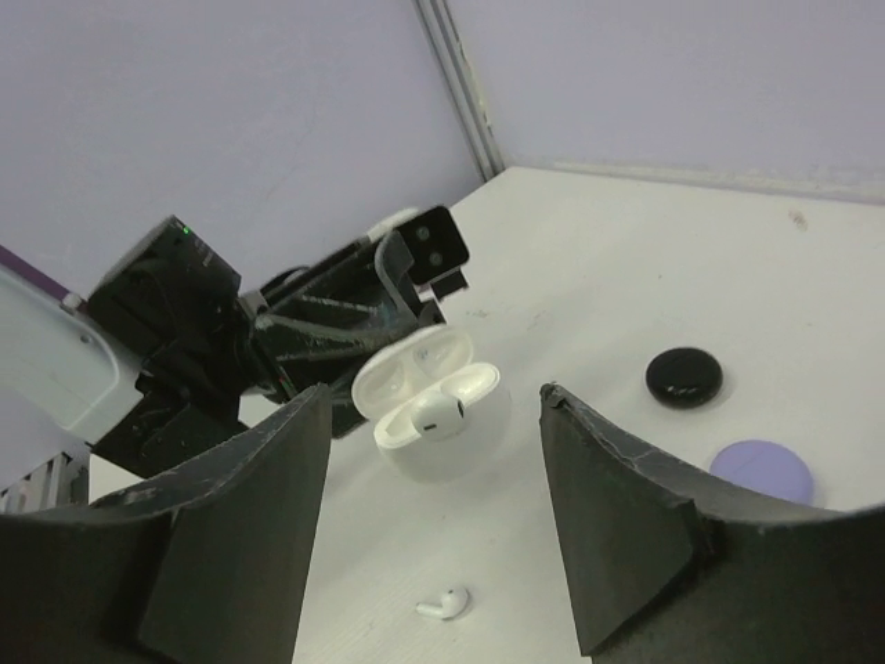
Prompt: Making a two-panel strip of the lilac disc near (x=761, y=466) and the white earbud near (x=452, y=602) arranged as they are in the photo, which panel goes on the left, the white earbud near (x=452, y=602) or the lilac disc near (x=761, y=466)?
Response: the white earbud

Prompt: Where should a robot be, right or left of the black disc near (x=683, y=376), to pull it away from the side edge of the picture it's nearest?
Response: left

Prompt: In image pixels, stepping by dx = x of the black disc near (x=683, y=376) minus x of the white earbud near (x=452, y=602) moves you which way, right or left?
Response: right

